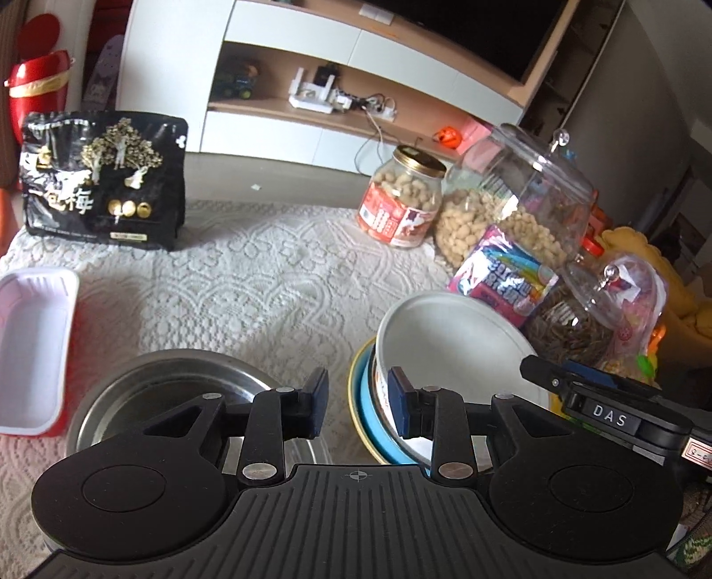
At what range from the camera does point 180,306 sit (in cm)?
31.2

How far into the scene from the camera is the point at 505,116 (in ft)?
5.61

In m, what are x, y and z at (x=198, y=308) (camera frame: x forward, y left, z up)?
(0.319, 0.165, -0.015)

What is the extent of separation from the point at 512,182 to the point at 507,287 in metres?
0.18

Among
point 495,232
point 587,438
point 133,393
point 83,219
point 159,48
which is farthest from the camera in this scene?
point 159,48

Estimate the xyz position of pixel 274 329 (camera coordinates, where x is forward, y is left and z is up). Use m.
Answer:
(0.334, 0.085, -0.037)

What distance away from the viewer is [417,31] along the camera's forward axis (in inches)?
52.77

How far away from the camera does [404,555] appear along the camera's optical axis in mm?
39

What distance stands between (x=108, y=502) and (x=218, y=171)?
151.3 centimetres

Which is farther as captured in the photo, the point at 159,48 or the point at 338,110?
the point at 338,110

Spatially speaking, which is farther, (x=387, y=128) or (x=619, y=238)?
(x=387, y=128)

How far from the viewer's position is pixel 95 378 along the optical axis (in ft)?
0.72

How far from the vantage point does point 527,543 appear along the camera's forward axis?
0.04 metres

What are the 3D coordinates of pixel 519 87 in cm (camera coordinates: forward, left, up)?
(166.0, -104.7, 132.9)

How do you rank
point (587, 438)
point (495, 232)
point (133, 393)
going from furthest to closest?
point (495, 232)
point (133, 393)
point (587, 438)

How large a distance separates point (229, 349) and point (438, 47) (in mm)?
1898

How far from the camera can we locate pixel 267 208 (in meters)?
0.49

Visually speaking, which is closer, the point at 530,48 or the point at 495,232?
the point at 495,232

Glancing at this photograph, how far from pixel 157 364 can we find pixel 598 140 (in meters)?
3.47

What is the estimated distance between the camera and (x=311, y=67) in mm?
1495

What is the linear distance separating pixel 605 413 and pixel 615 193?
411.9 centimetres

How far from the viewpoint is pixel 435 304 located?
0.833 ft

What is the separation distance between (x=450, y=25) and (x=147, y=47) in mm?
1487
